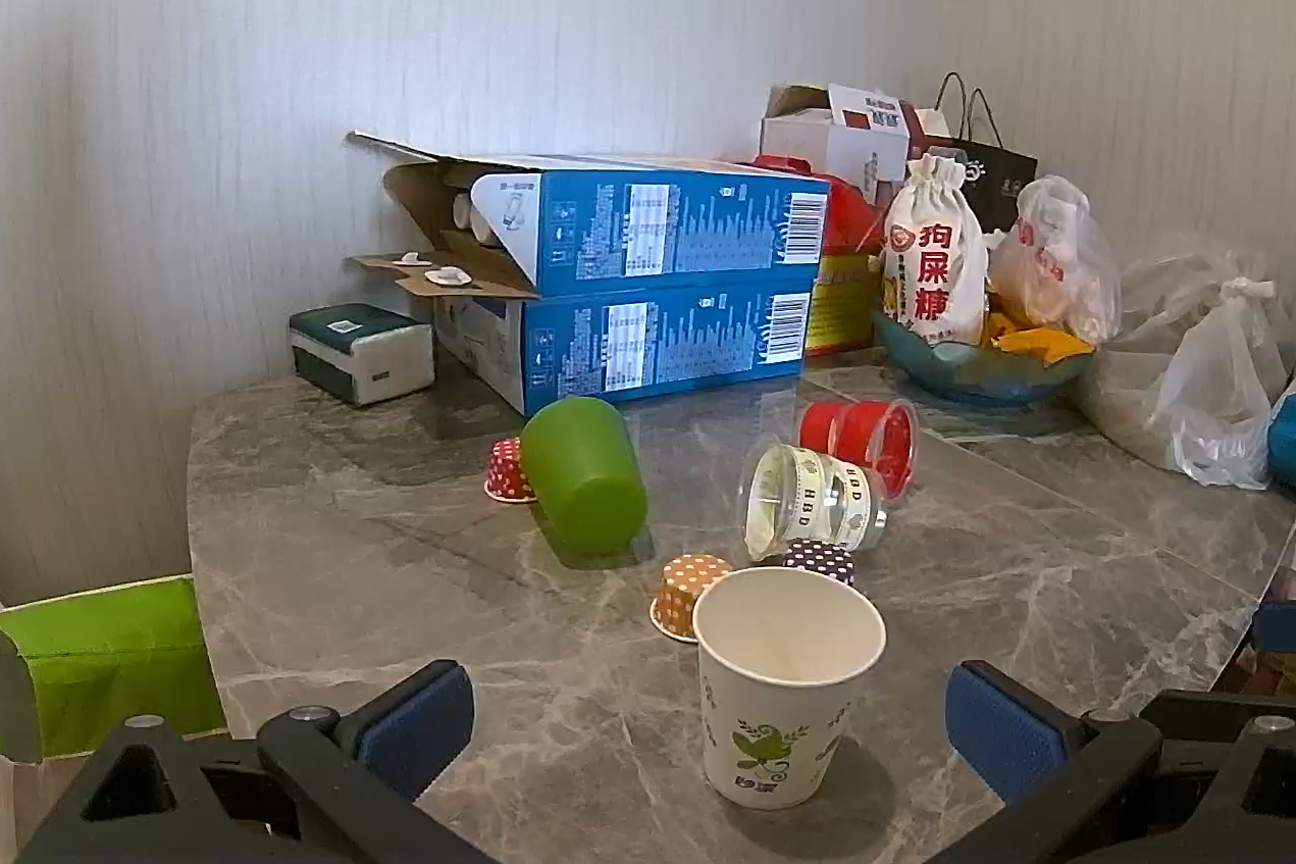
(1) Which way across the photo must the green cup at (580, 463) be dragged so that it reaches the white paper cup at (789, 643)? Answer right or left.
Solution: right
(2) Is the 10 cm opening of the gripper too small for the green cup at (580, 463)? (Y/N)
Solution: N
(3) Which direction in the image, down or up, should the white paper cup at (789, 643) be moved toward the green cup at (580, 463)?
Solution: up
(4) So the gripper opens to 10 cm. Is the white paper cup at (789, 643) too wide for it? (Y/N)
Solution: N
(5) Using the wrist camera's axes, express the position of the orange dotted cup at (682, 569) relative to the white paper cup at (789, 643) as left/right, up/down and forward/back distances. Use cm. Round it.
Solution: left 5 cm; up 2 cm; forward 9 cm
